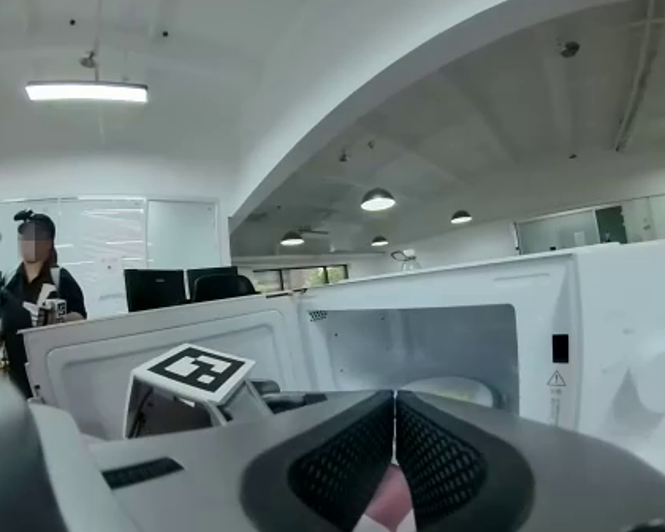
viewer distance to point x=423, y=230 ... 582.7 cm
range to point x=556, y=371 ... 11.1 cm
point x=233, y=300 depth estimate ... 30.7 cm
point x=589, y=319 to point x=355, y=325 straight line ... 36.8 cm
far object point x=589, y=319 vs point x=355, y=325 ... point x=355, y=325
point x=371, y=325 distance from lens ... 45.7 cm
